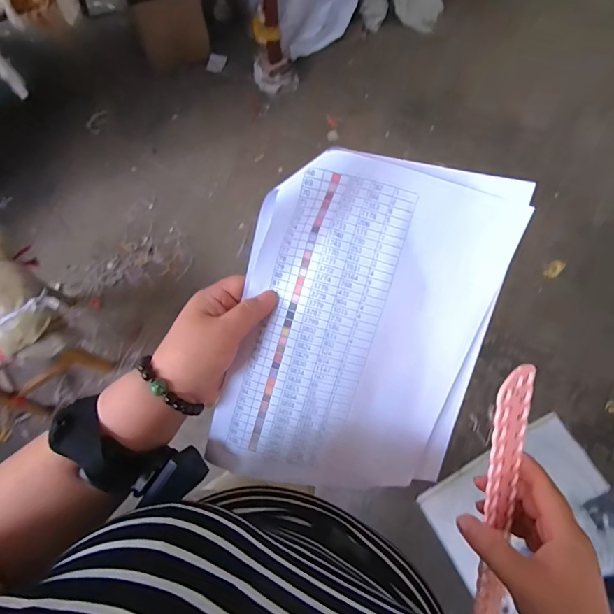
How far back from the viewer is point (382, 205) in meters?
0.334

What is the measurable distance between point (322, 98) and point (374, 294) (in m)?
1.842

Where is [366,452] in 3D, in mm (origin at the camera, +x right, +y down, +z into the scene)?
(59, 143, 390)

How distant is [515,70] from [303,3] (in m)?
1.075

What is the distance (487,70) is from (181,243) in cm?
161.0

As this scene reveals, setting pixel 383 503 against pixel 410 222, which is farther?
pixel 383 503

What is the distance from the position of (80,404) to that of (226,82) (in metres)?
2.096

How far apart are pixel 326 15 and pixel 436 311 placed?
2.203 m

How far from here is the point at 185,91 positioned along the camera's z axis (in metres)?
1.964

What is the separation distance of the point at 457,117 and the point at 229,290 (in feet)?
6.241

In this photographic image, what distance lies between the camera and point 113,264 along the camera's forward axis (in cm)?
157.8

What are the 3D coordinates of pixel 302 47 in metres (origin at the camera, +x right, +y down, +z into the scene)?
(-0.023, -1.341, 2.053)

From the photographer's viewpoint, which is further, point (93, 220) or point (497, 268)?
point (93, 220)

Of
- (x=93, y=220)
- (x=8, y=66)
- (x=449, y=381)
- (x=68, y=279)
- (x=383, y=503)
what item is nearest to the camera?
(x=449, y=381)

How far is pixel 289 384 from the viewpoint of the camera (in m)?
0.351

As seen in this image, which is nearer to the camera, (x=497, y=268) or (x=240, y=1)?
(x=497, y=268)

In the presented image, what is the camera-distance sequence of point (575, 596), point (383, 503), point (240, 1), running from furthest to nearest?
point (240, 1) > point (383, 503) > point (575, 596)

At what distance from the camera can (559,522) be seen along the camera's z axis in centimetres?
30.7

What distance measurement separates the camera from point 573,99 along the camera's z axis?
1.715 metres

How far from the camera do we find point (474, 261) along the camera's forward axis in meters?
0.344

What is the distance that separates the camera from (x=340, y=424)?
0.366 metres

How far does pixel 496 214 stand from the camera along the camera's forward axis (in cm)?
33.0

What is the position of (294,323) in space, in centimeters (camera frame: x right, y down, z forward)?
(-1.1, 1.4, 34.6)
